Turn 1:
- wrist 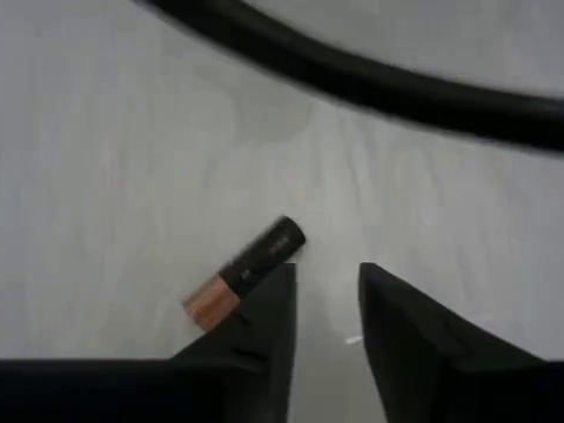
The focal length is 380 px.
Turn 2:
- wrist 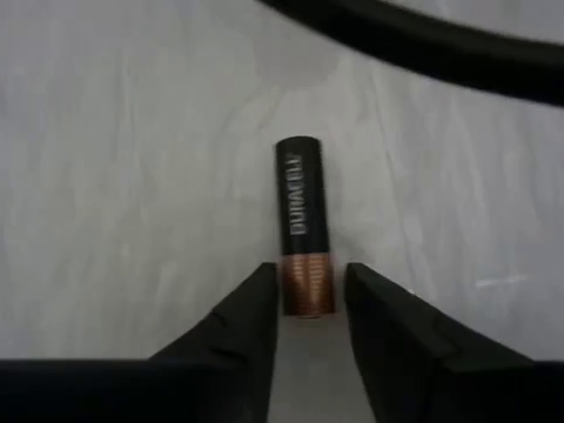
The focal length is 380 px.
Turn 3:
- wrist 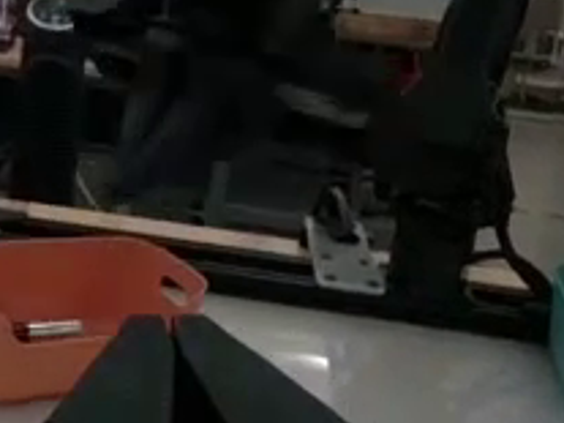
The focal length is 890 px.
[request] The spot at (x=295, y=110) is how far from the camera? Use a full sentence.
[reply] The camera is separated from the spot at (x=295, y=110) by 42.2 cm.
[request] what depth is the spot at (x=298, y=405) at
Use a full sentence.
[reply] In camera coordinates, the spot at (x=298, y=405) has a depth of 8.1 cm.
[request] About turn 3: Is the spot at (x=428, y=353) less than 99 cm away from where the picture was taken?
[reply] yes
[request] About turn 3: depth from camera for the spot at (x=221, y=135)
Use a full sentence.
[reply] The spot at (x=221, y=135) appears at a camera distance of 43.0 cm.
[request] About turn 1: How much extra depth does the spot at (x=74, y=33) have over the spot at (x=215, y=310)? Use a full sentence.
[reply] From the camera, the spot at (x=74, y=33) is more distant than the spot at (x=215, y=310) by 3.6 cm.
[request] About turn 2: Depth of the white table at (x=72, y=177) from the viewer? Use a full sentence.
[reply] Relative to the camera, the white table at (x=72, y=177) sits at a depth of 11.5 cm.
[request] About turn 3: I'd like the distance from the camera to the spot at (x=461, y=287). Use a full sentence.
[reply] The camera's distance to the spot at (x=461, y=287) comes out to 69.5 cm.
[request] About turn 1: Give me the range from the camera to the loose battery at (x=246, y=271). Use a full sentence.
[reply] Along the camera's viewing axis, the loose battery at (x=246, y=271) is 13.9 cm out.
